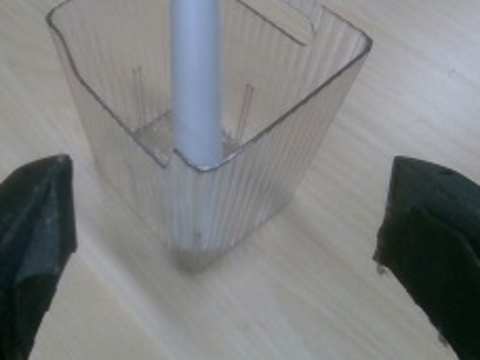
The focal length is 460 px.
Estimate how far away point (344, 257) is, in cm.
24.9
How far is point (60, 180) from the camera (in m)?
0.09
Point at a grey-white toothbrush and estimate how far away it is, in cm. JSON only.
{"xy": [198, 36], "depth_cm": 21.0}
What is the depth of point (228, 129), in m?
0.29
